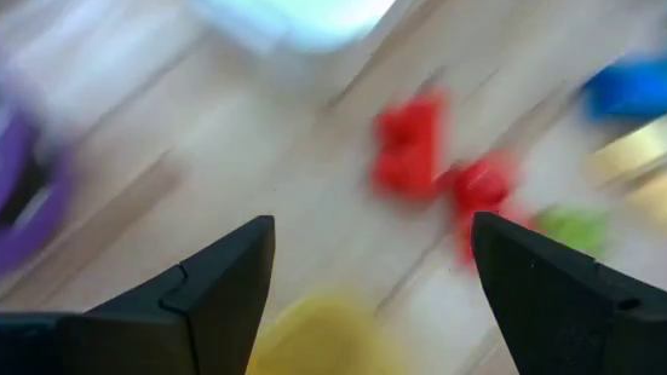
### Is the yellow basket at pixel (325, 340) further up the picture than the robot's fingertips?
no

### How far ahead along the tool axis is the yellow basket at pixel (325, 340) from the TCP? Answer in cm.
7.9

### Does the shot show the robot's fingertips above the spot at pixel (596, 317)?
yes

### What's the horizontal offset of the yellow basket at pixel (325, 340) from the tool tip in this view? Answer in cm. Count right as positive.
-1.8

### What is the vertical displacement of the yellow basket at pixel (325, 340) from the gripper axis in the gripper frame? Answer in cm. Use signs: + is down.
11.8

